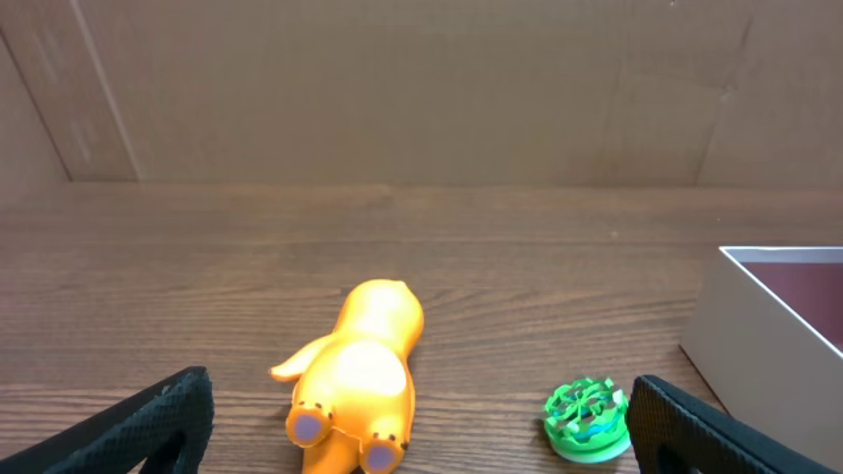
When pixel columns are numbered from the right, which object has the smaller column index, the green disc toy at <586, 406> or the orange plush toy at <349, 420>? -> the green disc toy
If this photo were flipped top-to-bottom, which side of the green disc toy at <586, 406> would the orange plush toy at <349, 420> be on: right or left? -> left
